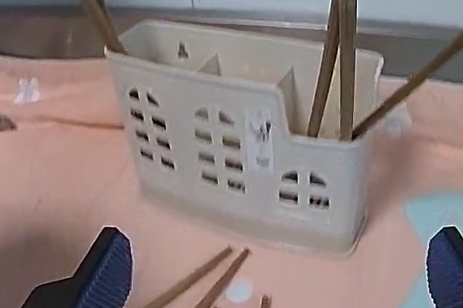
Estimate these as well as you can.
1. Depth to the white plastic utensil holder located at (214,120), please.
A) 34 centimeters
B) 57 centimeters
A
